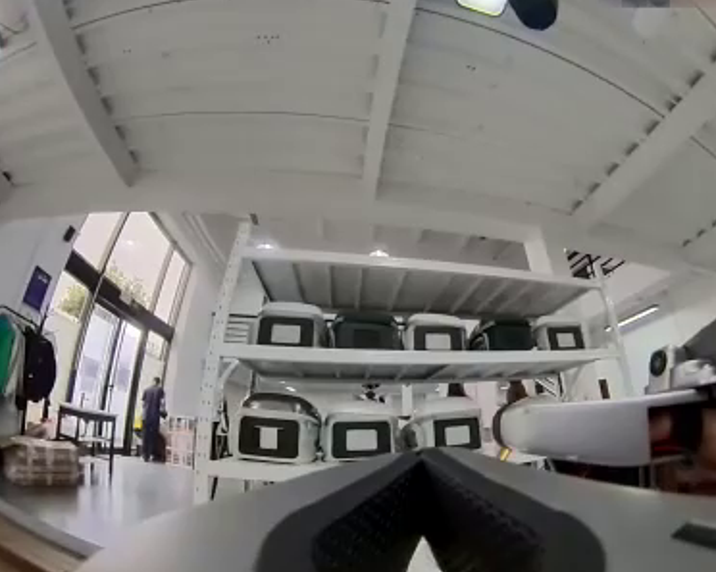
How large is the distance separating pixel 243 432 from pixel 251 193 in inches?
66.03

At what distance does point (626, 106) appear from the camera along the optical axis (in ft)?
4.107

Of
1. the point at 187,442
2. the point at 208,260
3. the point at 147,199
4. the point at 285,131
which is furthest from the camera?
the point at 208,260

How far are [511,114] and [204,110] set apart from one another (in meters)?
1.902

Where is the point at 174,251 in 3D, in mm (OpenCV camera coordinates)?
(-3286, -653, 4912)

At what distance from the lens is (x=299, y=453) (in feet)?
3.036

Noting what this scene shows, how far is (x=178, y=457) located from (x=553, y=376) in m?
4.420

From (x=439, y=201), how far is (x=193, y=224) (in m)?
4.208

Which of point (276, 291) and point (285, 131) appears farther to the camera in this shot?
point (285, 131)

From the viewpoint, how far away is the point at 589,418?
0.096 metres

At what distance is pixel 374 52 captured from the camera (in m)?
1.321

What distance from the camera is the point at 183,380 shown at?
4.488 meters

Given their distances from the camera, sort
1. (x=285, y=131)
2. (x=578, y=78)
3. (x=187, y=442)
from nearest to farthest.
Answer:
(x=578, y=78)
(x=285, y=131)
(x=187, y=442)

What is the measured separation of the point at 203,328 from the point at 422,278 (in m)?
5.173

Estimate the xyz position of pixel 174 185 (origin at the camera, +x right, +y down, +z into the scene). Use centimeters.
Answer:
(-141.0, -77.2, 206.1)

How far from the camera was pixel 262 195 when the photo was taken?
6.824 feet

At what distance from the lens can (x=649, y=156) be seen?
1389 mm

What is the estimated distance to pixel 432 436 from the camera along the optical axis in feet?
3.385

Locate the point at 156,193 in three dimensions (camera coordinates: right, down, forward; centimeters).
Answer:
(-154.7, -71.9, 203.8)

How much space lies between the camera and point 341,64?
4.571ft

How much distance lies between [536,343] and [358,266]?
986 millimetres

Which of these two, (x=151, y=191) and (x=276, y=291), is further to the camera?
(x=151, y=191)

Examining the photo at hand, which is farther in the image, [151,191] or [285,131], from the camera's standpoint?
[151,191]
